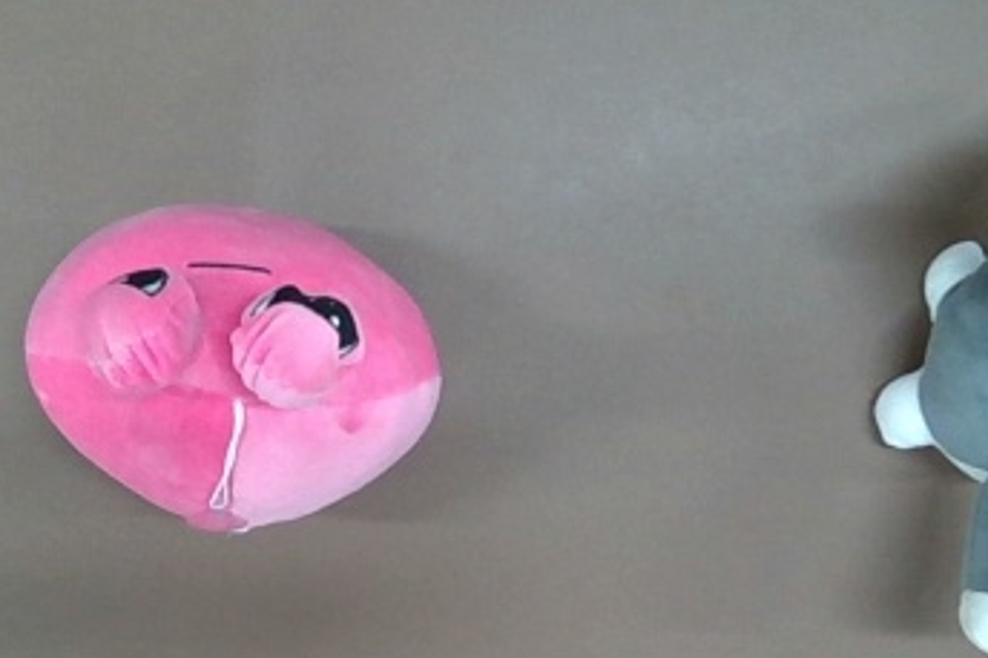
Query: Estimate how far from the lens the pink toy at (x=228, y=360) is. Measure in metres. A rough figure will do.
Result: Approx. 0.45 m.
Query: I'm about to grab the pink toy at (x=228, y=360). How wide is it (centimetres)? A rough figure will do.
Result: Approx. 17 cm.
